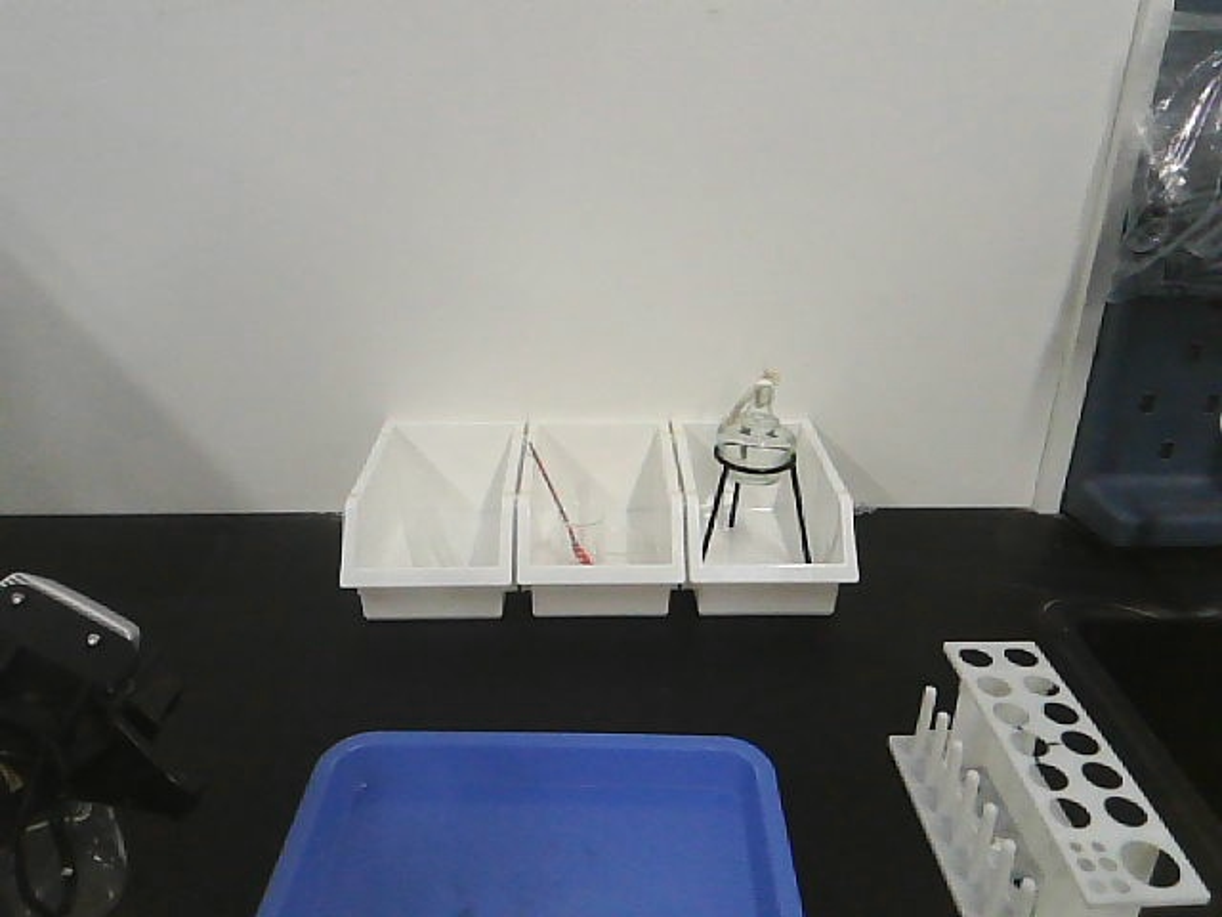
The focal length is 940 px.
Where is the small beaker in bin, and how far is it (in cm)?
(564, 551), 98.7 cm
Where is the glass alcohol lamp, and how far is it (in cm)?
(755, 446), 93.7 cm
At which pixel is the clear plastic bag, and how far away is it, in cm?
(1169, 251), 87.3 cm
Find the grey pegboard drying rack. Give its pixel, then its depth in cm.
(1146, 469), 103.8 cm
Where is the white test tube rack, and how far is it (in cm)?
(1018, 759), 60.3 cm
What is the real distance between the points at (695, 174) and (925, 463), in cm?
41.9
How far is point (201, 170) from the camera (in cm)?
93.0
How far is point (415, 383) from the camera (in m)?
1.015
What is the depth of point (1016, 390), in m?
1.040
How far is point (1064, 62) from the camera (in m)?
0.898
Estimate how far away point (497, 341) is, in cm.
99.9
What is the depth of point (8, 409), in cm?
101.4
